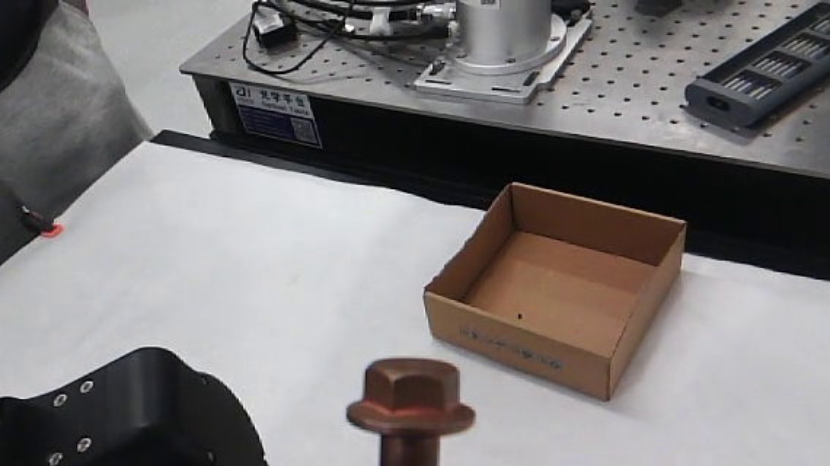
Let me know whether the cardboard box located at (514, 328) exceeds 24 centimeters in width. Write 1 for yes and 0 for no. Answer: 0
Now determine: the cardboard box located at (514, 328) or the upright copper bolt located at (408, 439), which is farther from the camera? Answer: The cardboard box.
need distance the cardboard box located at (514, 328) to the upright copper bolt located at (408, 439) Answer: 409 millimeters.
